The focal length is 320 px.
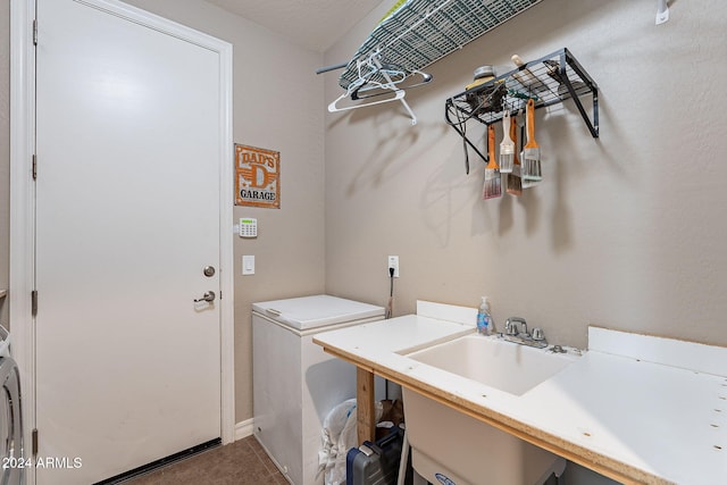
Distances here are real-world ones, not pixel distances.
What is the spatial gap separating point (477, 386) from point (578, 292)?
63 cm

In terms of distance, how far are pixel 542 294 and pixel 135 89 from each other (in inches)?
91.1

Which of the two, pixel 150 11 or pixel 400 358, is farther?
pixel 150 11

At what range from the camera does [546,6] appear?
1268 mm

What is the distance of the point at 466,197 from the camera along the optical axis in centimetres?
155

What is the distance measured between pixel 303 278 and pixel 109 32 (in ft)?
5.97

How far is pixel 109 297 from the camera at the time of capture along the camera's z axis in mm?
1689

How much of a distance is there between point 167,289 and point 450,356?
162 centimetres

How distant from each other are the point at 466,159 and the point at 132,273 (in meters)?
1.87

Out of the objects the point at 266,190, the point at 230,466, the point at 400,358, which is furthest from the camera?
the point at 266,190

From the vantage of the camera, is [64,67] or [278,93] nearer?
[64,67]

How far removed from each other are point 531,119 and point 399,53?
0.81m

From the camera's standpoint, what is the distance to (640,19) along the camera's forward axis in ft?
3.44

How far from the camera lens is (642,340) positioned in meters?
1.03

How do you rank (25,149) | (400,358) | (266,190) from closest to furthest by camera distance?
(400,358) → (25,149) → (266,190)

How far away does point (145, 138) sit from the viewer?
1.79 m

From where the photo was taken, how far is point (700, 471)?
52cm

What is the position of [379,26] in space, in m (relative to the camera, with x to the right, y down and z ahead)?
(0.07, -0.98, 1.44)

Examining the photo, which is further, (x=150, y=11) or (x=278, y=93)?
(x=278, y=93)

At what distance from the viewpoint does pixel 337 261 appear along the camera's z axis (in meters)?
2.39

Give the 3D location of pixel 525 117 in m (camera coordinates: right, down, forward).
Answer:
(0.67, -0.52, 1.32)

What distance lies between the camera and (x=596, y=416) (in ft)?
2.27

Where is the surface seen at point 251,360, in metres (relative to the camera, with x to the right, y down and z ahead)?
(-0.76, 0.80, 2.14)
